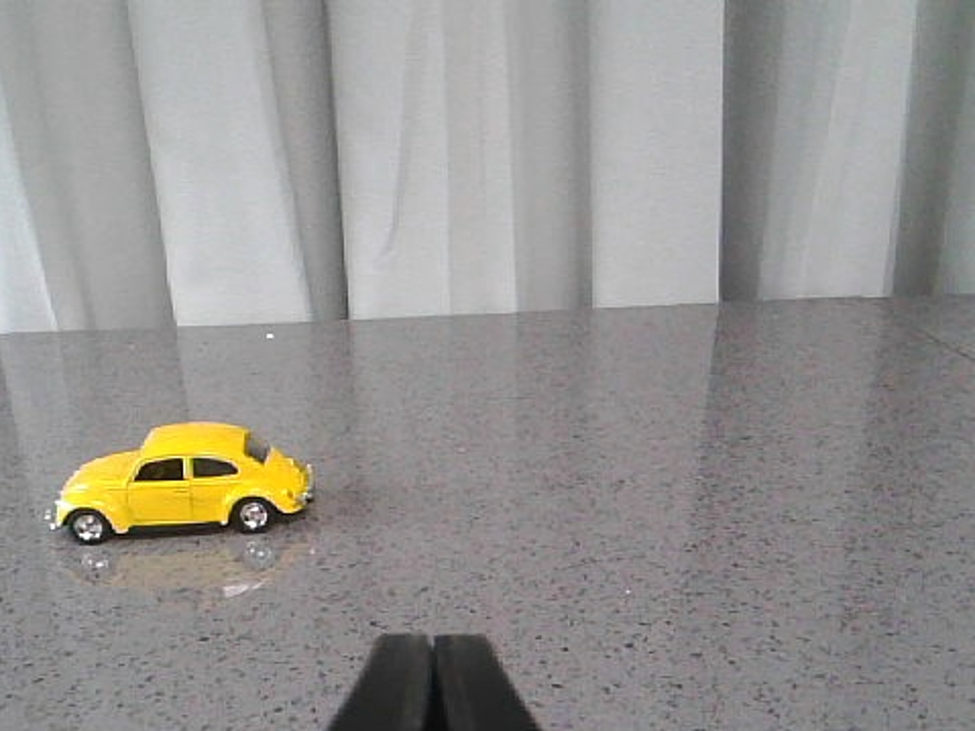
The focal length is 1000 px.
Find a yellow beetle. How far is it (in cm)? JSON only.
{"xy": [200, 469], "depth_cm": 42.3}
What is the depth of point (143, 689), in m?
0.328
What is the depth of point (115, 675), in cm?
33.6
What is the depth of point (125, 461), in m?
0.437
